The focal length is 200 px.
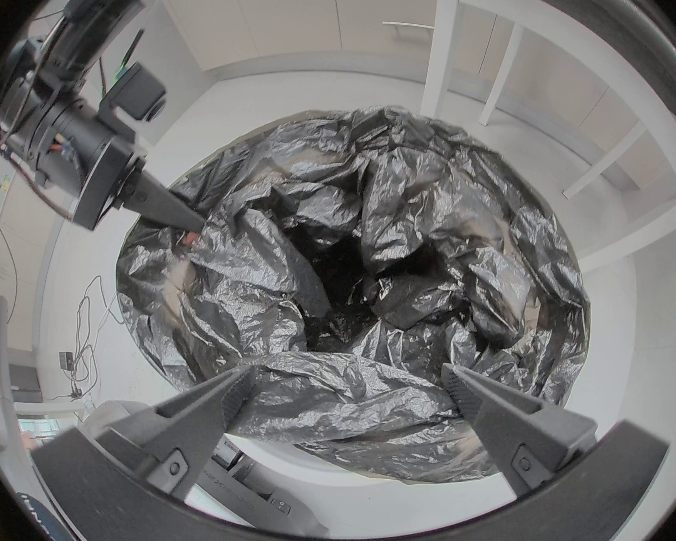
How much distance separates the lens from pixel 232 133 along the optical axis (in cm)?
55.8

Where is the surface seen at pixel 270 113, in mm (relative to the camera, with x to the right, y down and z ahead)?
(-238, -538, 558)

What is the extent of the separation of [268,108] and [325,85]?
0.23 metres

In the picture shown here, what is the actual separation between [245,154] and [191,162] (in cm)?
66.7

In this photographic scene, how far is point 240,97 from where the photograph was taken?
25.14 inches

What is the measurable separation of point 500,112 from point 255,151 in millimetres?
832

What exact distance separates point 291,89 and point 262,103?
0.13 meters

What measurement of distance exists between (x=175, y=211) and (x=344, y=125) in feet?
0.47

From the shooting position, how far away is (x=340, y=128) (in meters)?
0.13

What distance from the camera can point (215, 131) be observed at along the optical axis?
0.58 meters

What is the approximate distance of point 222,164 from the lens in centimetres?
13.6

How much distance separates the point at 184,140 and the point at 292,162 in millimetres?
901

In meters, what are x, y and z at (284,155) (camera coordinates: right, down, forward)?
(-0.040, -0.084, 0.131)

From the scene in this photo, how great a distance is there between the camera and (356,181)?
0.14m

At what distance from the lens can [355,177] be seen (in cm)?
13.3

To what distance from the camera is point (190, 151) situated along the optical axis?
1.892 feet

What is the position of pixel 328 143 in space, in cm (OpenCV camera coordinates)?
(-0.8, -9.2, 13.0)

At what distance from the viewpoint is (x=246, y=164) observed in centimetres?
13.9
